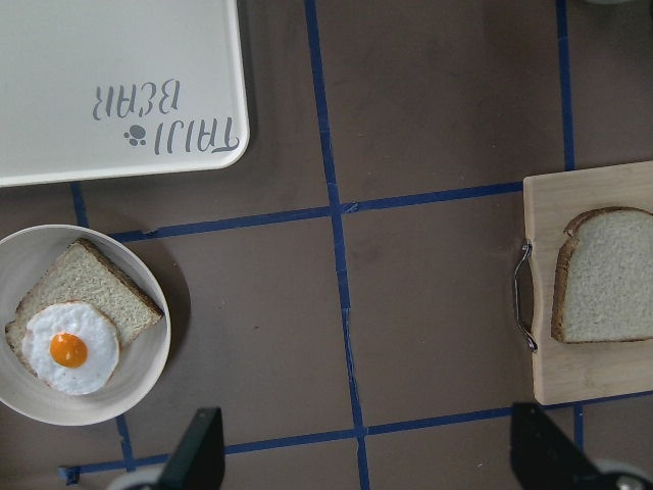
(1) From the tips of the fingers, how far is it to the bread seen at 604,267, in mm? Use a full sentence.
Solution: From the fingertips, the distance to the bread seen at 604,267 comes to 396 mm.
